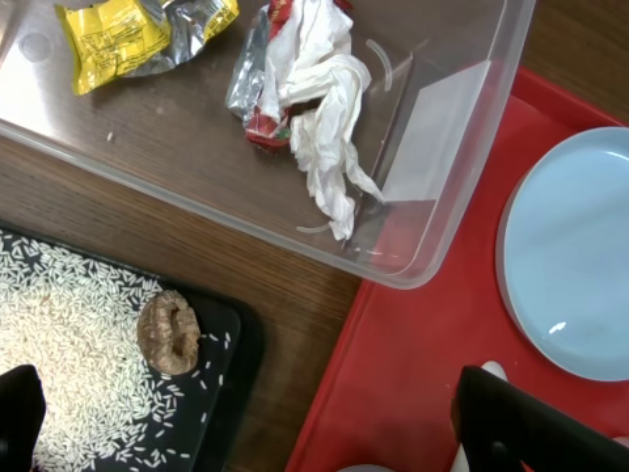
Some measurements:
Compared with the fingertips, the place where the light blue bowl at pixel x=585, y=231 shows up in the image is higher.
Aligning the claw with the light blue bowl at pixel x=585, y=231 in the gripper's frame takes 25.7 centimetres right and 6.6 centimetres down.
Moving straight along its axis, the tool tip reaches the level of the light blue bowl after 22.4 centimetres.
